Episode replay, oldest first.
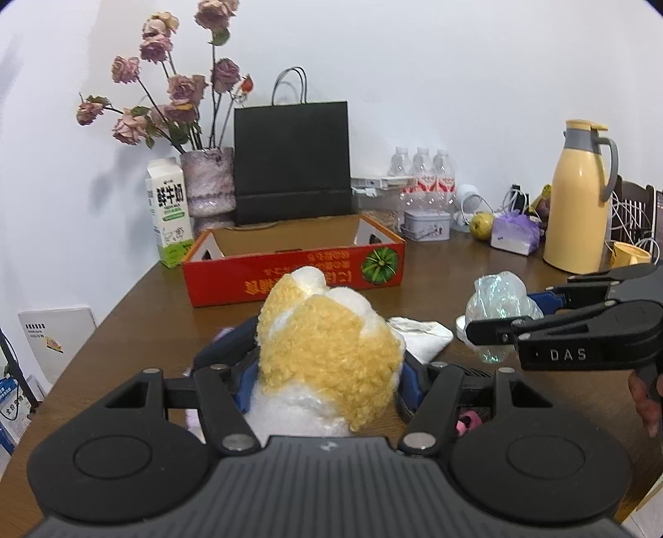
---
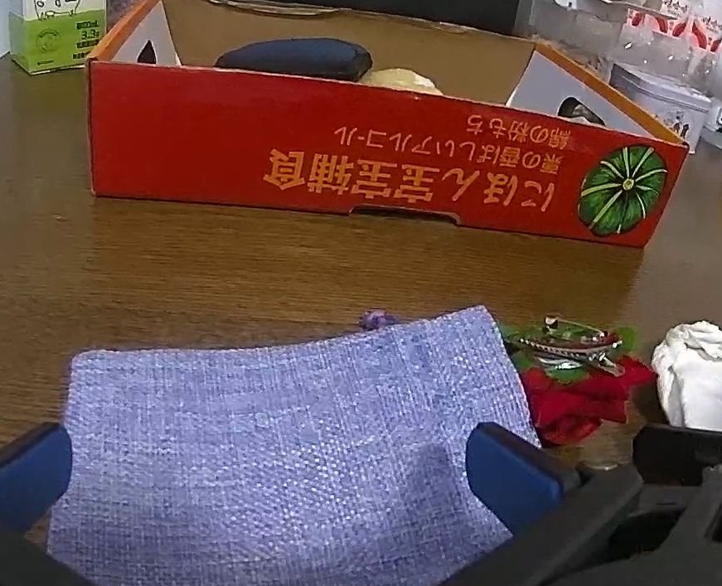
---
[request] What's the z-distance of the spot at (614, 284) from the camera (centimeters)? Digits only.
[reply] 31.6
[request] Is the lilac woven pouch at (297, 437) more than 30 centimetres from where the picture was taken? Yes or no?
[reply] No.
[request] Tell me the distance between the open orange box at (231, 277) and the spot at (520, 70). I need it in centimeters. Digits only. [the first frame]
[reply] 105.5
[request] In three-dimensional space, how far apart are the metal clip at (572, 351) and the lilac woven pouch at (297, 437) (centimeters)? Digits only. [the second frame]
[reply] 9.2
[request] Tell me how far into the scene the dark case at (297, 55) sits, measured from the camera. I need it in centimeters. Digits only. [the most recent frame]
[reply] 29.4
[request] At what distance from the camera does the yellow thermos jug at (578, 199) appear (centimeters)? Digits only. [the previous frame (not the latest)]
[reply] 44.1
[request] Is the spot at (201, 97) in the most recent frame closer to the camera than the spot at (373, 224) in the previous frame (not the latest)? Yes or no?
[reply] Yes.
